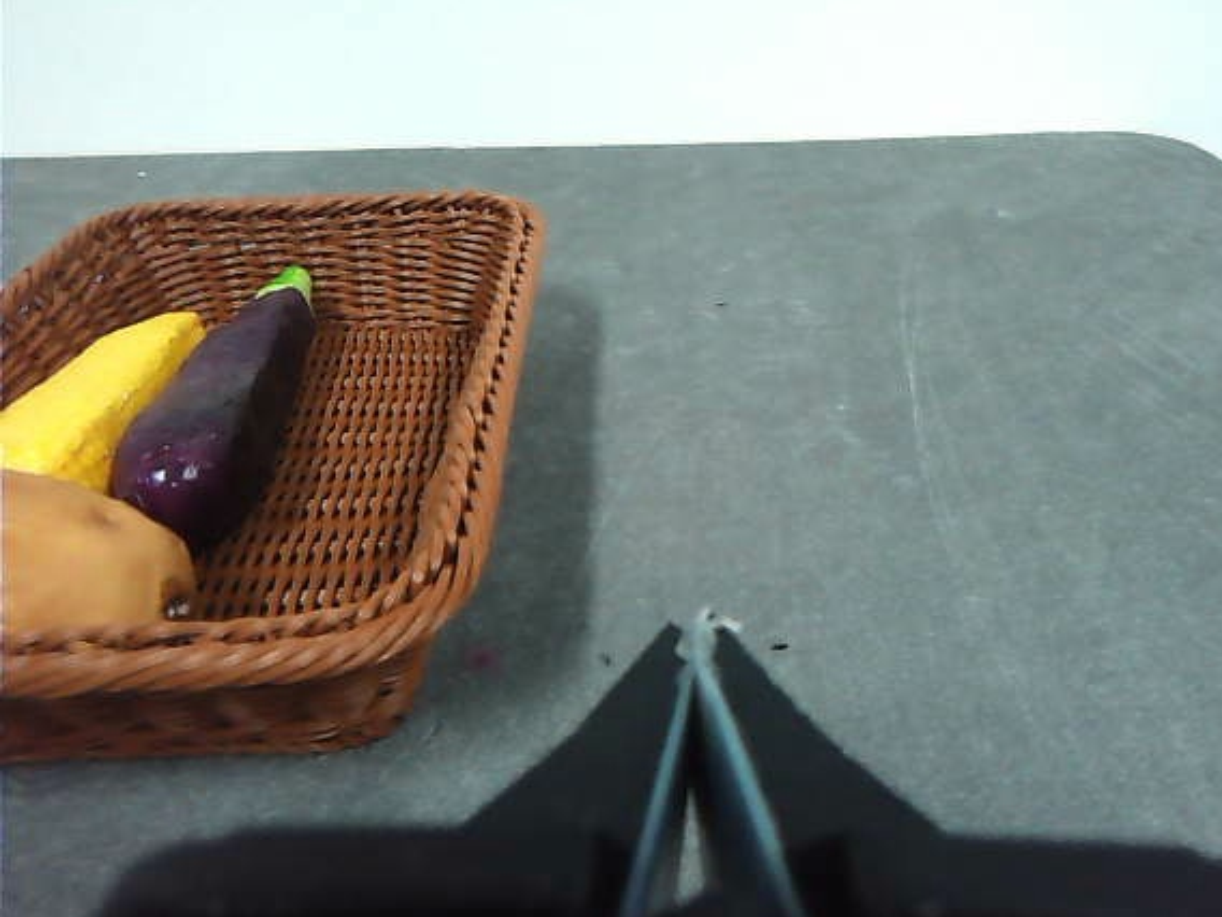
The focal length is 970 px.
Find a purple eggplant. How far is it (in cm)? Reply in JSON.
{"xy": [194, 459], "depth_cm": 28.6}
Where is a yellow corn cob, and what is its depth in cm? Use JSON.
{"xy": [65, 427], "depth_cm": 28.9}
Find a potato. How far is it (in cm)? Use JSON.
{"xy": [82, 562], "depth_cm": 23.4}
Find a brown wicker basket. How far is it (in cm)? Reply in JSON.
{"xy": [297, 655], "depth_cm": 21.3}
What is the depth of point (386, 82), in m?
0.665
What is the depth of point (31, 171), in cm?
65.3
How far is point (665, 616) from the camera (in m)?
0.306
